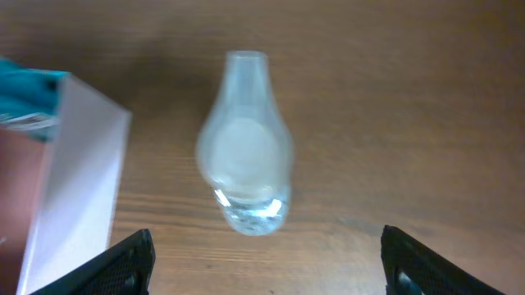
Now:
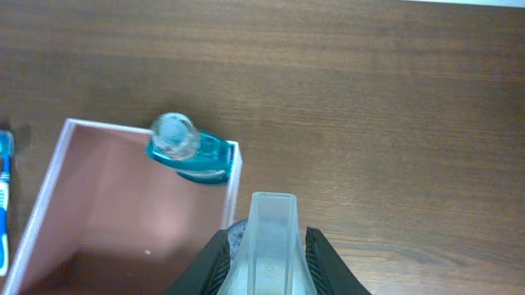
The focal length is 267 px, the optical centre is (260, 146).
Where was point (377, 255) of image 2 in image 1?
[312, 228]
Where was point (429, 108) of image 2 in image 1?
[390, 27]
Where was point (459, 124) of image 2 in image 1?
[431, 46]
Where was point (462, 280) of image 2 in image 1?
hidden
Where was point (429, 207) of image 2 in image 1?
[385, 161]
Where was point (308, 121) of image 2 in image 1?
[222, 53]
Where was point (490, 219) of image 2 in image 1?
[467, 172]
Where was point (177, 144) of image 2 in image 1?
out of view
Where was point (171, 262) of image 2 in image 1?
hidden
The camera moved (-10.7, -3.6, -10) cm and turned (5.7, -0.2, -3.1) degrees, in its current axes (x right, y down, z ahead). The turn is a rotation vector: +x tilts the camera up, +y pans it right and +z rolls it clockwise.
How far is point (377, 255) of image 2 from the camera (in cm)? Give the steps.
Same point in image 1: (312, 228)
Lens distortion: small
Without the rotation = (312, 228) rotated by (-5.7, 0.2, 3.1) degrees = (310, 261)
Parallax in x = 310 - 377 = -67 px
Pixels from centre = 310 - 260 = 50 px
Depth = (focal length * move right - pixels from centre * move ahead) / parallax = (267 * (-10.7) - 50 * (-10)) / (-67) = (-2856.9 - (-500)) / (-67) = -2356.9 / (-67) = 35.2 cm
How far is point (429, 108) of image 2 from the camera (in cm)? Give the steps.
Same point in image 1: (390, 27)
Lens distortion: small
Without the rotation = (390, 27) rotated by (-5.7, 0.2, 3.1) degrees = (392, 64)
Parallax in y = 64 - 108 = -44 px
Pixels from centre = 64 - 146 = -82 px
Depth = (focal length * move down - pixels from centre * move ahead) / parallax = (267 * (-3.6) - (-82) * (-10)) / (-44) = (-961.2 - 820) / (-44) = -1781.2 / (-44) = 40.5 cm
